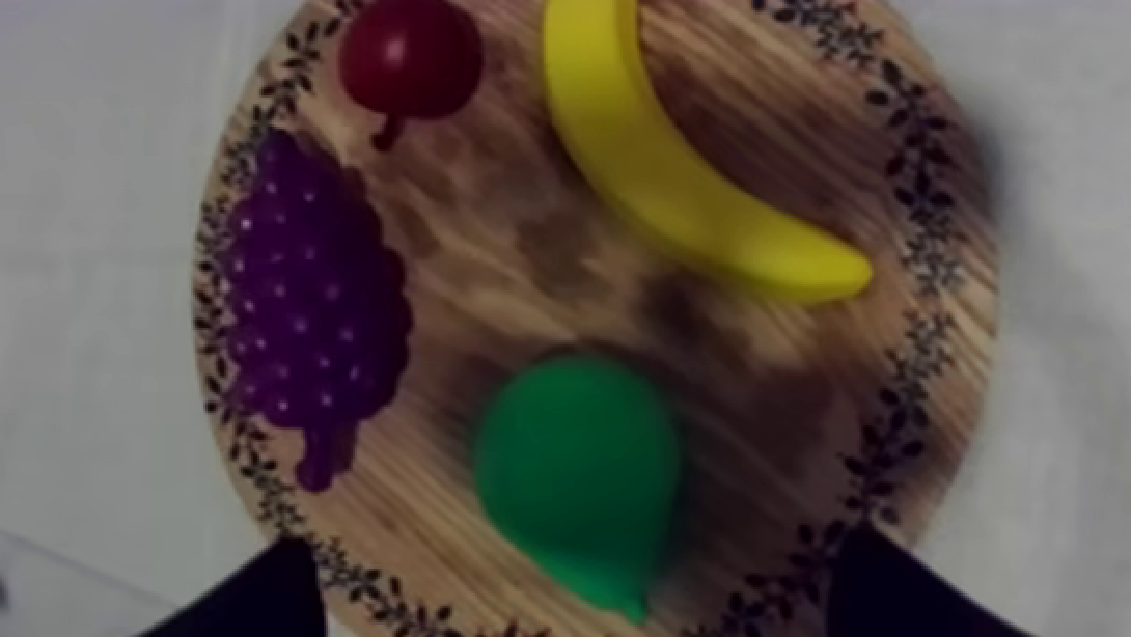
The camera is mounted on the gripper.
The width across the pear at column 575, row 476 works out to 6 centimetres.
